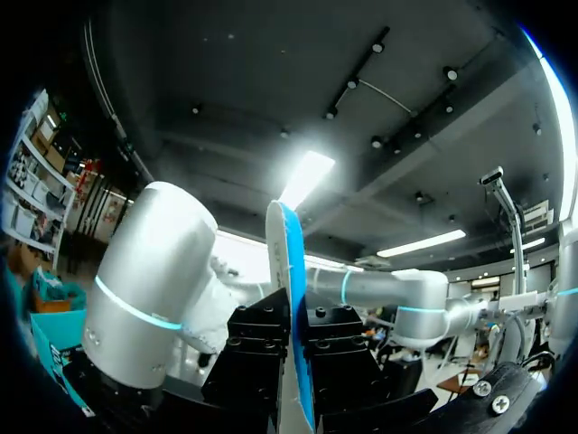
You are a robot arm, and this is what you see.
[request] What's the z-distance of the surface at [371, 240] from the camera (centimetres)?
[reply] 403.2 cm
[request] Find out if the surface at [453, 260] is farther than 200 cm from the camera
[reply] yes
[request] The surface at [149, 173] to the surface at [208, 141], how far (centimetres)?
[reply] 177.1 cm
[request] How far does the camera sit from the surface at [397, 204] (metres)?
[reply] 2.732 m
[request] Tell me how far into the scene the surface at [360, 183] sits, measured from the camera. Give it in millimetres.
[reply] 2455 mm
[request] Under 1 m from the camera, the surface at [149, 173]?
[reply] no
